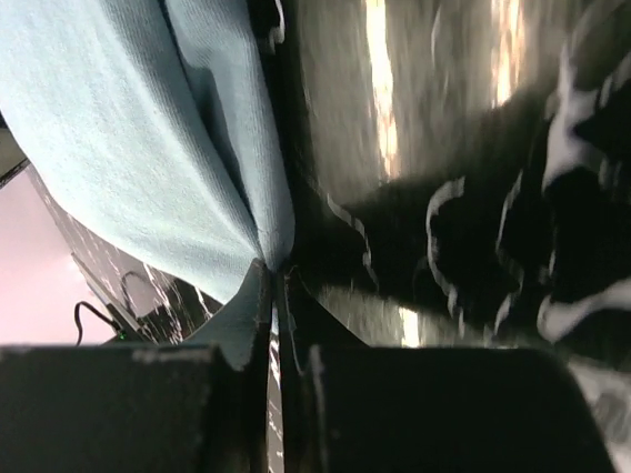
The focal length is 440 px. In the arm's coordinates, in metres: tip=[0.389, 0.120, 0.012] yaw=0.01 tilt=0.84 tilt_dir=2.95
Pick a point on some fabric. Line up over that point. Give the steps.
Fabric: pixel (113, 50)
Where the gripper would land: (284, 261)
Error right in the image ≈ -0.045 m
Error up in the image ≈ 0.067 m
Image right, in the arm's axes = (cos(yaw), sin(yaw)) = (cos(0.01), sin(0.01)) = (1.000, 0.010)
Image up, in the arm's axes = (-sin(yaw), cos(yaw)) = (-0.010, 1.000)
Move = error right · image right + error up · image up = -0.045 · (1.000, 0.010) + 0.067 · (-0.010, 1.000) = (-0.046, 0.067) m
Goal = tip + move = (0.389, 0.120) + (-0.046, 0.067) = (0.343, 0.187) m
Length of the move = √((-0.046)² + 0.067²) = 0.081 m
Lined up to begin with (within 0.02 m)? 0.081 ≥ 0.02, so no
